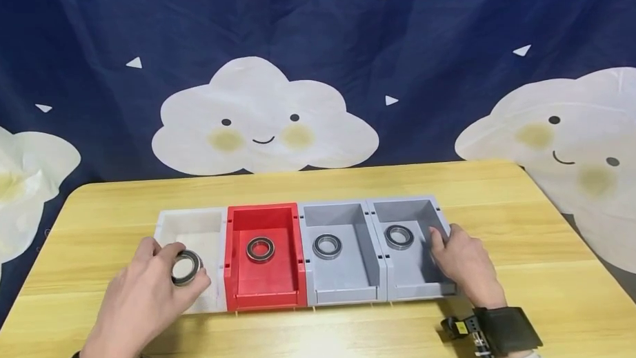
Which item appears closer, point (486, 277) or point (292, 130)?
point (486, 277)

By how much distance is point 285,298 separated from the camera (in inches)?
19.61

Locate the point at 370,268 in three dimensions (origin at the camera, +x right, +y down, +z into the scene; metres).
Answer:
(0.090, 0.174, 0.583)

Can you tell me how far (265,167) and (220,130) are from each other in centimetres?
14.3

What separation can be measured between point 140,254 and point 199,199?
1.035ft

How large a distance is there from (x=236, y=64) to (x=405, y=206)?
16.55 inches

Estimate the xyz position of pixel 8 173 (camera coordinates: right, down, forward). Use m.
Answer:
(-0.554, -0.011, 0.521)

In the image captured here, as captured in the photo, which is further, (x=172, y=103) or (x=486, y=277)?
(x=172, y=103)

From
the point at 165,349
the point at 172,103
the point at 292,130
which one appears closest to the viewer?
the point at 165,349

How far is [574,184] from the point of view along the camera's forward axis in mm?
657

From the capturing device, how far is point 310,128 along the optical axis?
25.65 inches

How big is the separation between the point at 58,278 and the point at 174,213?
0.248 meters

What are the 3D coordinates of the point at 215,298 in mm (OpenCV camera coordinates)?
(-157, 203, 485)

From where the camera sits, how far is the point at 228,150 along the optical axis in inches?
25.92

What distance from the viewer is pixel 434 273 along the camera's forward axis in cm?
57.9

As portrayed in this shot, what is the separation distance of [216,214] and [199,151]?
6.74 inches

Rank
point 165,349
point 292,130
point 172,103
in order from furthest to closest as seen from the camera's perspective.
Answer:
point 292,130
point 172,103
point 165,349

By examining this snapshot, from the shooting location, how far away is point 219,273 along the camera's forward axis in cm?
48.0

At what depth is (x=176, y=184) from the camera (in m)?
0.690

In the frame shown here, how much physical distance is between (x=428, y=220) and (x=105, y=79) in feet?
2.024

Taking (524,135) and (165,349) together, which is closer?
(165,349)

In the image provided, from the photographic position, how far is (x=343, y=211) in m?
0.597

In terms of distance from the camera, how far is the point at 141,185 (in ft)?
2.213
